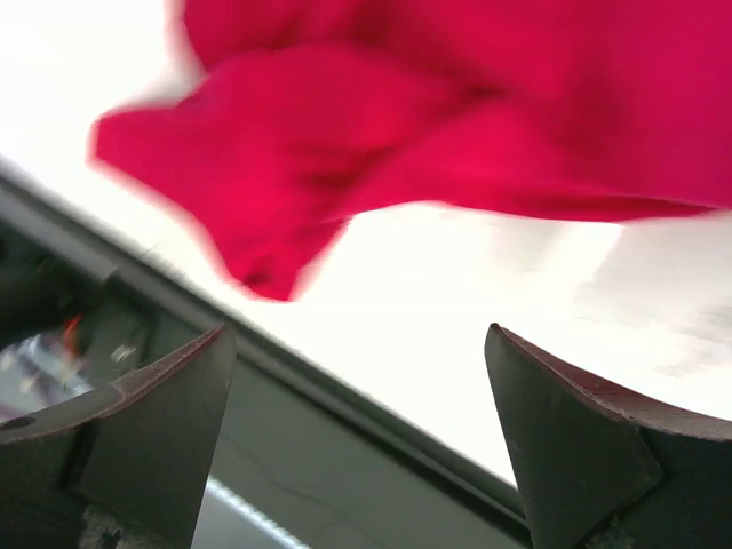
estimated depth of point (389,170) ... 21.7cm
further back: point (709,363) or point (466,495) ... point (466,495)
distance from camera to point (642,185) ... 20.6cm
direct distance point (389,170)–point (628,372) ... 16.4cm
